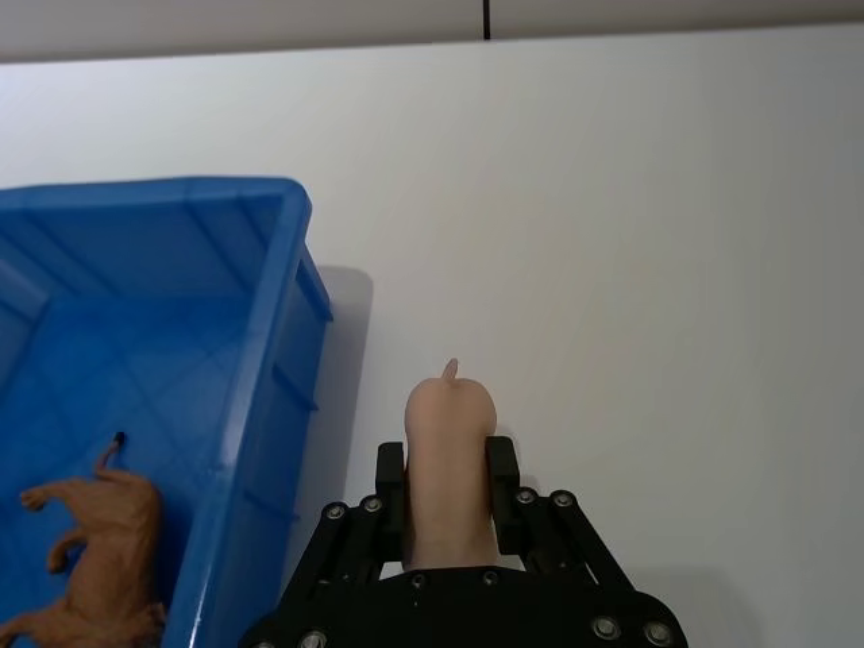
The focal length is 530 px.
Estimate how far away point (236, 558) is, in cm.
16.4
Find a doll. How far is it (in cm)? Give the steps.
Position in the image: (451, 451)
Opposite edges: (408, 464), (485, 462)
Span in the image = sqrt((485 - 408)^2 + (464 - 462)^2) = 77 px
Real span: about 2.3 cm
Distance from the camera = focal length * real span / span in the image = 530 * 2.3 / 77 = 15.8 cm
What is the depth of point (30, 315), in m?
0.275
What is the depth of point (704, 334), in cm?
24.2
